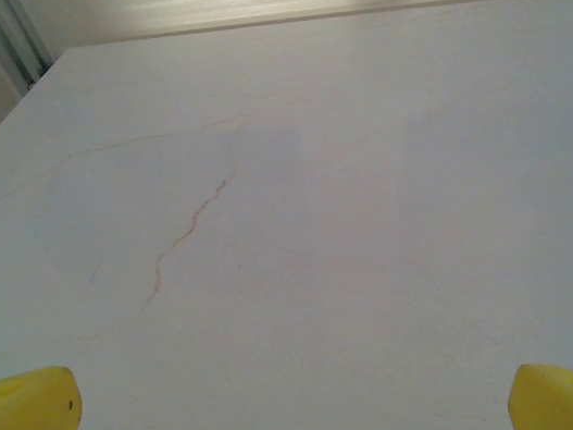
Which of the two, pixel <222, 260> or pixel <81, 371>, is further from the camera?
[A] pixel <81, 371>
[B] pixel <222, 260>
B
What's the depth of pixel <196, 330> in this frame?
[A] 10.3 centimetres
[B] 18.7 centimetres
[C] 5.6 centimetres
[D] 34.0 centimetres
B
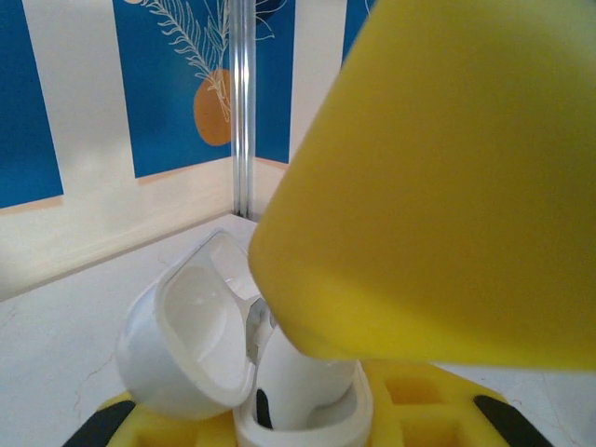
Which of the two, pixel <52, 239> or pixel <232, 350>, is further from the camera?
[A] pixel <232, 350>
[B] pixel <52, 239>
B
What's the depth of pixel <523, 405> in this frame?
[A] 21.9 centimetres
[B] 12.1 centimetres
[C] 6.7 centimetres
[D] 39.6 centimetres
D
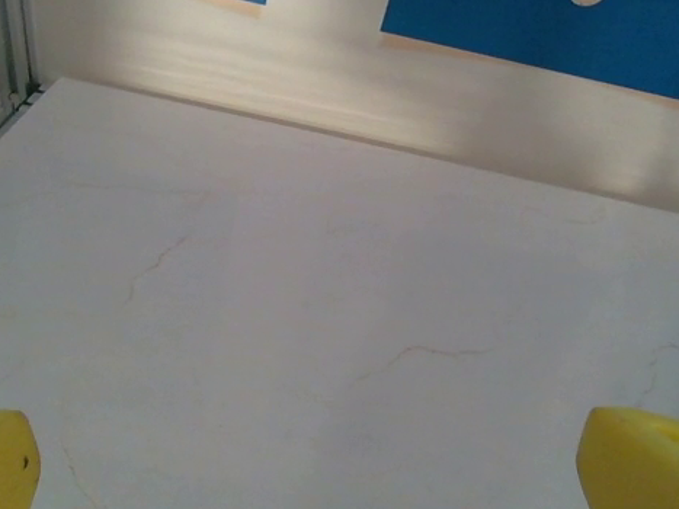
Which of the two, pixel <481, 294> or pixel <371, 442>, is further from the camera?
[A] pixel <481, 294>
[B] pixel <371, 442>
A
What's the depth of pixel <422, 348> in this frame?
[A] 203.1 centimetres
[B] 124.4 centimetres
[C] 46.6 centimetres
[D] 76.1 centimetres
C
